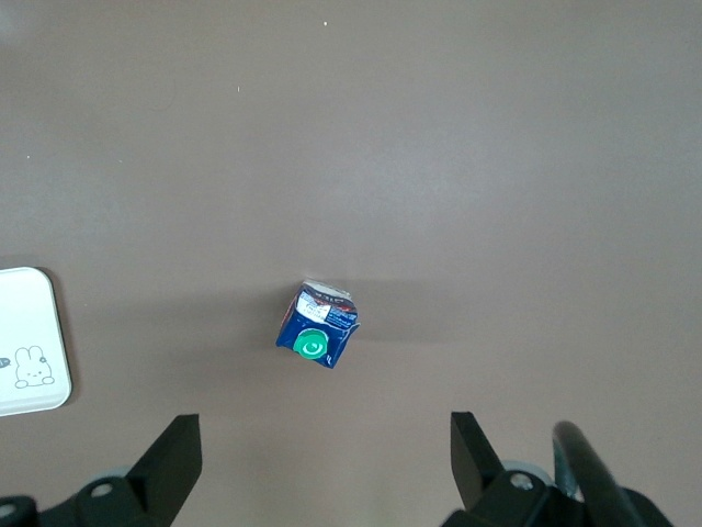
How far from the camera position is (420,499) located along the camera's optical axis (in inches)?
26.83

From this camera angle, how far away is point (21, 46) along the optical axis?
605 millimetres

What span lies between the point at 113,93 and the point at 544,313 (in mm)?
722

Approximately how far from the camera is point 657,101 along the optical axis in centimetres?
62.3

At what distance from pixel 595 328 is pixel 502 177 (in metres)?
0.277

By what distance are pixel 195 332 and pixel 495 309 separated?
46.0 cm

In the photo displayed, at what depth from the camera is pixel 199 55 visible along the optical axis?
609 millimetres

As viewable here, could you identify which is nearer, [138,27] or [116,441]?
[138,27]

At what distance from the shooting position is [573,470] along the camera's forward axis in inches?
4.15

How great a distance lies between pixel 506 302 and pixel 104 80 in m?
0.680

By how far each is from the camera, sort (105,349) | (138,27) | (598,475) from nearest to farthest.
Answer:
(598,475), (138,27), (105,349)

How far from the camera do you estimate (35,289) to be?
2.076ft

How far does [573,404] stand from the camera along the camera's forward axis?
0.668 metres

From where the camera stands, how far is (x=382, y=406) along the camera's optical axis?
66.5cm

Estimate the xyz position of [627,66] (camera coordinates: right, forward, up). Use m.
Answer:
(0.403, 0.618, 0.292)

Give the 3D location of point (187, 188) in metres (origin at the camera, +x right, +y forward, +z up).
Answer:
(-0.247, 0.628, 0.114)

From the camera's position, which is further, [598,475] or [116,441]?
[116,441]

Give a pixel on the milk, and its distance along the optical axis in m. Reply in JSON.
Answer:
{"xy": [318, 325], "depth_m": 0.445}
